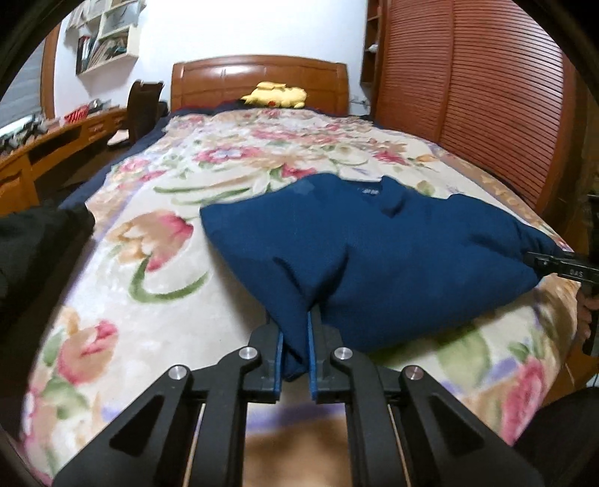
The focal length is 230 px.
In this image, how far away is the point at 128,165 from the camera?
561mm

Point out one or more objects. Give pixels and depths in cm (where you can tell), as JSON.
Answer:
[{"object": "flowered bed", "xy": [150, 330], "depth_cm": 17.0}, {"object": "blue shirt", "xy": [374, 240]}]

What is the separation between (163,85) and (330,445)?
1.721 m

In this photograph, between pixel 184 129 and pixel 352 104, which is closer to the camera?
pixel 184 129

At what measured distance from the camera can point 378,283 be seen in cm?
13.3

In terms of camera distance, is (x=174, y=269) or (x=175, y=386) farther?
(x=174, y=269)

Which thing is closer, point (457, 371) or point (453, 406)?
point (453, 406)

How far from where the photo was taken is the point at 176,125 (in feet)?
3.577

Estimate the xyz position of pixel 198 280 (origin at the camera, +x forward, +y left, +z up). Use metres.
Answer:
(0.231, 0.107, -0.034)

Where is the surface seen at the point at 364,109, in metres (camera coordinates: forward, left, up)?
(1.813, -0.627, 1.312)

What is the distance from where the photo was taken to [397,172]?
57.6 cm

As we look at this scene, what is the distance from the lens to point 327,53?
1431mm

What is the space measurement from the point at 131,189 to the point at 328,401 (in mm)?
555

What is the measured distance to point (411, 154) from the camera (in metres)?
0.754

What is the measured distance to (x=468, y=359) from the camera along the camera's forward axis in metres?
0.145

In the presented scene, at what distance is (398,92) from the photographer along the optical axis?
118.0 centimetres

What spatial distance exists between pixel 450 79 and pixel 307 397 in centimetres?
137.9

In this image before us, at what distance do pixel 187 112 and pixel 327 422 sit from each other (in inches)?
69.16
